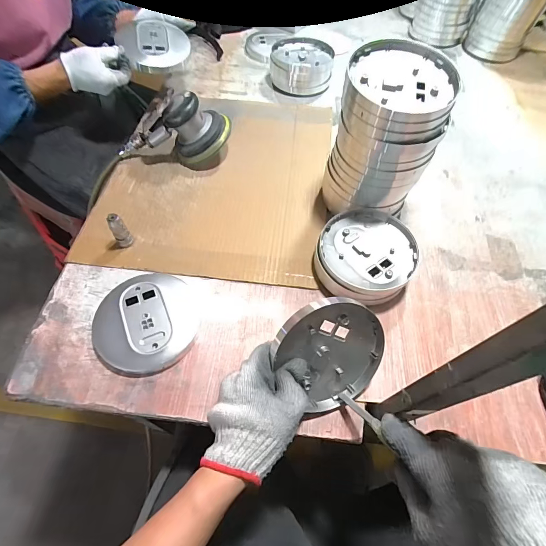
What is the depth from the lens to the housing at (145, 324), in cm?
43.6
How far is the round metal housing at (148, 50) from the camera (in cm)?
62.7
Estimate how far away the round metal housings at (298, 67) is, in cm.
74.3
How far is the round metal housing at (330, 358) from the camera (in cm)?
38.1
